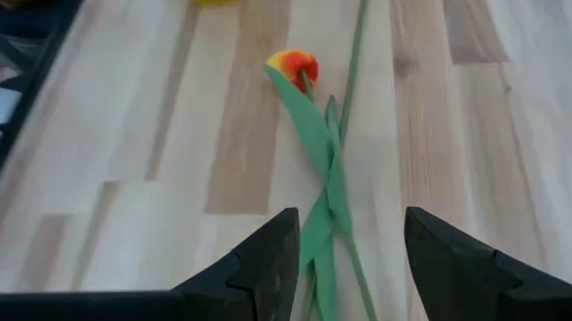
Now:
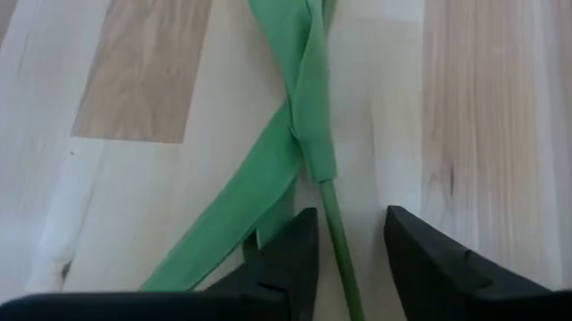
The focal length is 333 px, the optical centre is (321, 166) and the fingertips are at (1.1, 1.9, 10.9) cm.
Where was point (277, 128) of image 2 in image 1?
[320, 207]
